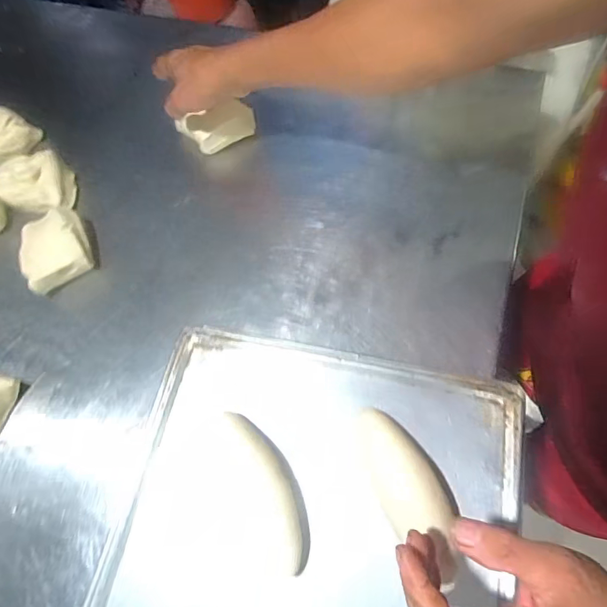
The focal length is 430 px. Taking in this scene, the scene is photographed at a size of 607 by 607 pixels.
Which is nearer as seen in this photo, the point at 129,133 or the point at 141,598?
the point at 141,598

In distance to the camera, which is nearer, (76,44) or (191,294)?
(191,294)

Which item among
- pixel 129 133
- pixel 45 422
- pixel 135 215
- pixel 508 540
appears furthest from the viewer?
pixel 129 133

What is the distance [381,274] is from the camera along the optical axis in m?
0.473

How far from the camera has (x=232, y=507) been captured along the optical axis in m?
0.381

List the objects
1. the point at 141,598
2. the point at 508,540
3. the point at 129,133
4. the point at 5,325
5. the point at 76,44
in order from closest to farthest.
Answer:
the point at 508,540
the point at 141,598
the point at 5,325
the point at 129,133
the point at 76,44

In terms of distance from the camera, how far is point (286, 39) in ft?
1.271

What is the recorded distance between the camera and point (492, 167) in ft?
1.735

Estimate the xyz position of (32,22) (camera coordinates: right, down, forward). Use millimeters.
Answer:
(-476, -492, 751)

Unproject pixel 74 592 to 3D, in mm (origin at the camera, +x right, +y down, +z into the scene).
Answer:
(-200, 252, 373)

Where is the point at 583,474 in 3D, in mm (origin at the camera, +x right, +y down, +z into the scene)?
(317, 194, 486)

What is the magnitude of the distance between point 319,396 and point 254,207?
0.252 meters

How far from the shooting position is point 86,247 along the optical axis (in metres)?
0.502

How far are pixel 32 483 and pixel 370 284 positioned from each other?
0.399 metres

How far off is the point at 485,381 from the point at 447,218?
19.4 cm

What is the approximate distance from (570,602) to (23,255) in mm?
576

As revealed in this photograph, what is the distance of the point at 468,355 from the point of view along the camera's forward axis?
0.432 m

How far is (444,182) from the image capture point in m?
0.520

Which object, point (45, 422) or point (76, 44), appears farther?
point (76, 44)

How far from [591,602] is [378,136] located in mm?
510

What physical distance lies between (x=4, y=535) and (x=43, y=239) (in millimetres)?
309

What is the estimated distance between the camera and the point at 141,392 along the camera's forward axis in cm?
44.7

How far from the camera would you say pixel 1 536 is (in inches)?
15.98
